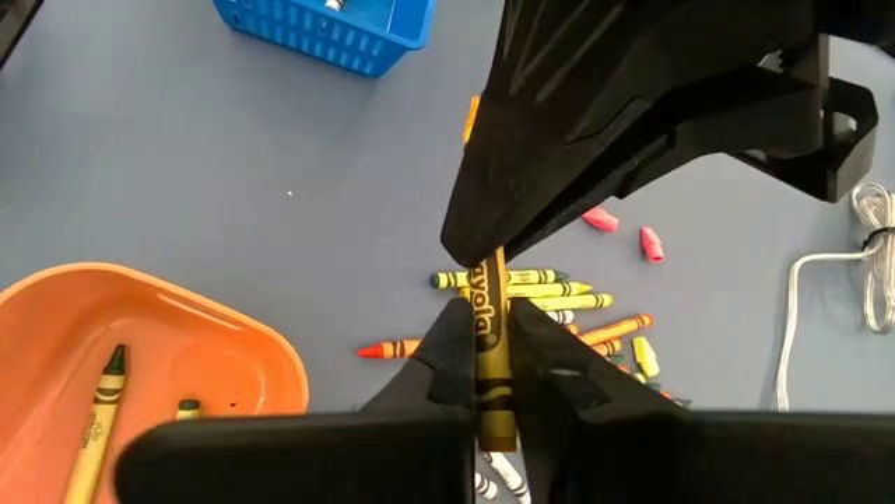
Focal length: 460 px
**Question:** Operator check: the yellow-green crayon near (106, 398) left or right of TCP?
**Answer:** Left

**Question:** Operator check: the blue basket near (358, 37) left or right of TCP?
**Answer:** Left

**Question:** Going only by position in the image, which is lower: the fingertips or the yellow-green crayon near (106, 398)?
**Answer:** The yellow-green crayon near (106, 398)

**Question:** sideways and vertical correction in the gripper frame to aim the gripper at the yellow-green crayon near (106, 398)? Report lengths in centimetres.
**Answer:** Left 15.2 cm, down 6.7 cm

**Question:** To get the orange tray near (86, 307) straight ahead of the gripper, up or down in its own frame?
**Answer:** Down

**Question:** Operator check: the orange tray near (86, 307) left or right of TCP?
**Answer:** Left

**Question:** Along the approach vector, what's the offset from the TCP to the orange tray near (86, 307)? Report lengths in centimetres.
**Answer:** 6.3 cm

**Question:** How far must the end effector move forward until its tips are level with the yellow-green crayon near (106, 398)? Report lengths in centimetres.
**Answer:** 5.7 cm

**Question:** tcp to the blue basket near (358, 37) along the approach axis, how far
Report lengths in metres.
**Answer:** 0.150 m

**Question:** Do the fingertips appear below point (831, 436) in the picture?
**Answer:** No

